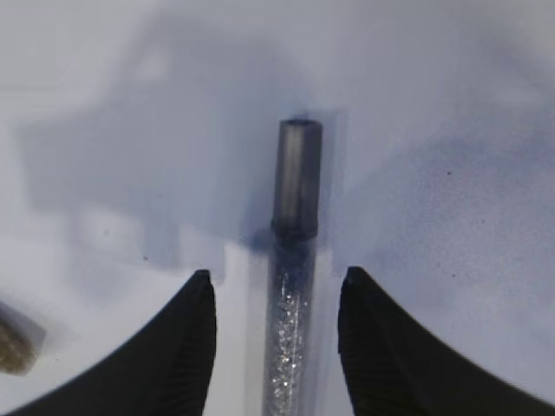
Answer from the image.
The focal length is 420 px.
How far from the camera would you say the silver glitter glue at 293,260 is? 4.8 in
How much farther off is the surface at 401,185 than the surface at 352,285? 0.9 in
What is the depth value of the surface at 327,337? 5.7 in
